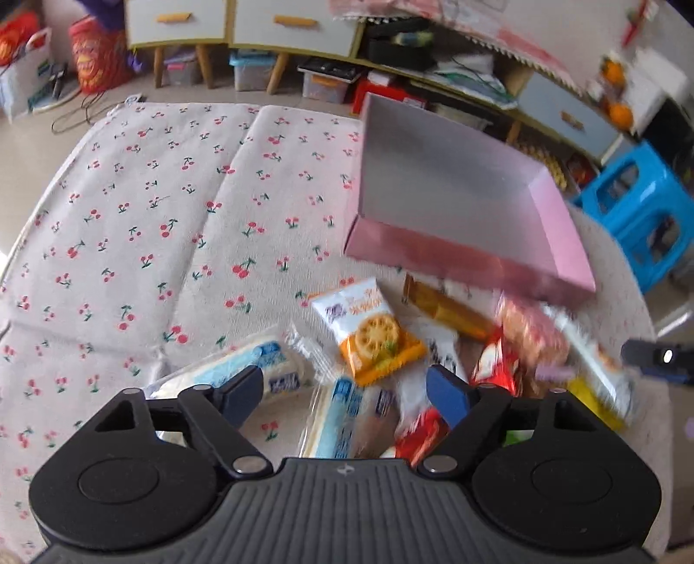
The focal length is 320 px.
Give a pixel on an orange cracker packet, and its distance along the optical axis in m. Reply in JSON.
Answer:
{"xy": [373, 334], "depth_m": 0.191}

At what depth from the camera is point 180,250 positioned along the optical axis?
0.213 meters

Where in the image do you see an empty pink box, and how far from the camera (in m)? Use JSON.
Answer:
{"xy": [469, 255], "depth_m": 0.220}

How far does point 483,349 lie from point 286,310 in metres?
0.136

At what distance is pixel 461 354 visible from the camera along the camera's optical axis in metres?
0.214

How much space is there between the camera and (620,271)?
1.160ft

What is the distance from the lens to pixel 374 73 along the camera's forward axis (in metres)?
0.823

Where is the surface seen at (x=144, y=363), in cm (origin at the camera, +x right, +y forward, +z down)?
(-12.5, 17.1, 4.3)

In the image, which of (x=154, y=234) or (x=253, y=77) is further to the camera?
(x=253, y=77)

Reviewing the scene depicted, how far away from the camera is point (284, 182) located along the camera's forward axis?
0.265 metres

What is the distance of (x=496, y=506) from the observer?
4.4 cm

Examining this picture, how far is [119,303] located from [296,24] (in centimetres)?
90.0

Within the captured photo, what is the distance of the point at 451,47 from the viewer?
0.746 meters

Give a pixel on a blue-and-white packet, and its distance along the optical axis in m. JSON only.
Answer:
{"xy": [343, 417], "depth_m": 0.165}

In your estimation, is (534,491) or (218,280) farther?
(218,280)

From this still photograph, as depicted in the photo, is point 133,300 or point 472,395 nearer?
point 472,395

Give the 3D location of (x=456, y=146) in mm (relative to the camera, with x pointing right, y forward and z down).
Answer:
(132, 336, -175)

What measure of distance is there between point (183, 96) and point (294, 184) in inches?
37.10

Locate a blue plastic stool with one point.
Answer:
[642,208]

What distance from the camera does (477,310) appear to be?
0.816 ft

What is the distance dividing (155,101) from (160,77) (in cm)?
12.5
